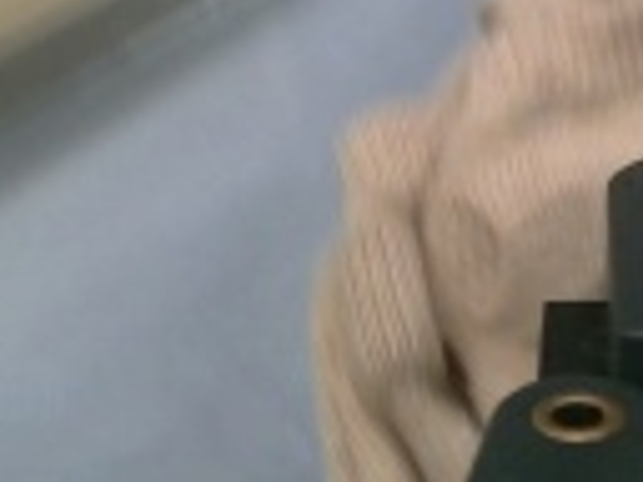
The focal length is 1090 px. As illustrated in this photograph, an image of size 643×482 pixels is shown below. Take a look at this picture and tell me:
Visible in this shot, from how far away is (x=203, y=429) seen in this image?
0.139 metres

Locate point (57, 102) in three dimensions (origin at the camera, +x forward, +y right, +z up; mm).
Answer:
(165, -36, 20)

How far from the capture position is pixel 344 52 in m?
0.163

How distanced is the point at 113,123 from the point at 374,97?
36 mm

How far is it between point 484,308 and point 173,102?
7.3 cm

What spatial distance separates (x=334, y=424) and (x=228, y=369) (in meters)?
0.032

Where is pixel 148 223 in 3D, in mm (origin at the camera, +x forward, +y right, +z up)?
(154, -22, 3)

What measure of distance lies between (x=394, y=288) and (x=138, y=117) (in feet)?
0.216

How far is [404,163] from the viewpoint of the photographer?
0.118 meters

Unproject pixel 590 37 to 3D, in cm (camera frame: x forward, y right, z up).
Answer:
(11.5, 2.9, 2.2)

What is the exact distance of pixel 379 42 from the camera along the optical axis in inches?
6.44

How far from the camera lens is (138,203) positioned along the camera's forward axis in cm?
15.6

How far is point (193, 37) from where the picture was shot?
0.168 metres

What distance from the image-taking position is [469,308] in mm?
106

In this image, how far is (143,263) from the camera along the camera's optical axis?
0.151m

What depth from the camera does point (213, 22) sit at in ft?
0.554

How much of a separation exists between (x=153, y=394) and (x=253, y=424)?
0.013 metres
